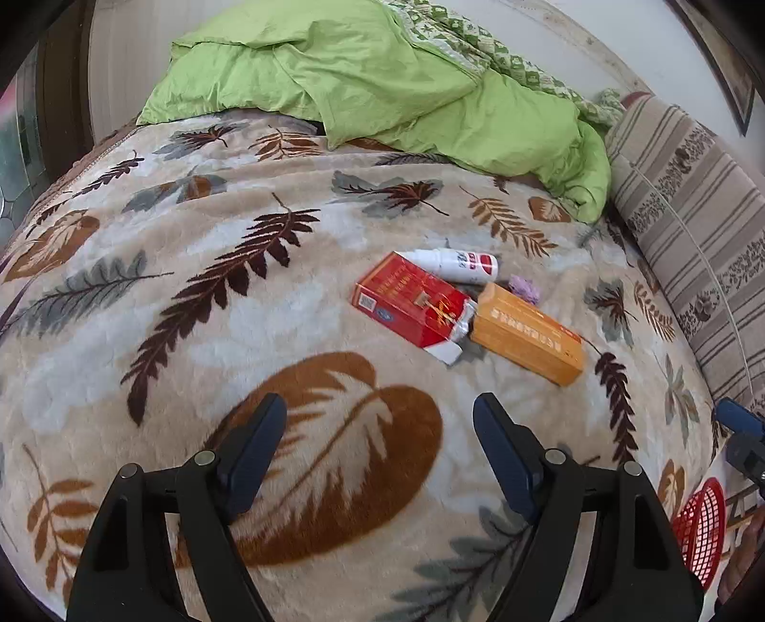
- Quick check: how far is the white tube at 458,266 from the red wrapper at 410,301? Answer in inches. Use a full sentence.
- The white tube at 458,266 and the red wrapper at 410,301 sit about 2.6 in from each other.
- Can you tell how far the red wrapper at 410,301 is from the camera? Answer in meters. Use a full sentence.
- The distance between the lens and the red wrapper at 410,301 is 0.212 m.
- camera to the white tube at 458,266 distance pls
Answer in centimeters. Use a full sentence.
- The white tube at 458,266 appears at a camera distance of 24.6 cm.
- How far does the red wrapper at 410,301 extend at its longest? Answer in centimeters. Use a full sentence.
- At its longest, the red wrapper at 410,301 measures roughly 8.5 cm.
